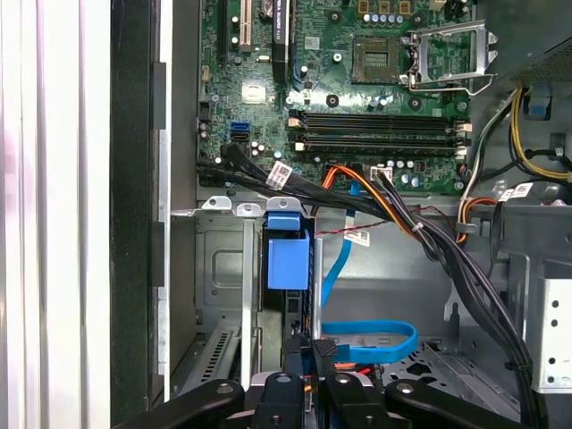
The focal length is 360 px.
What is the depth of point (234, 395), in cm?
9.7
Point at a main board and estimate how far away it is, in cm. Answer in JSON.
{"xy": [305, 87], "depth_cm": 32.0}
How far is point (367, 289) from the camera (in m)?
0.35
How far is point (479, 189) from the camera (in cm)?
33.3
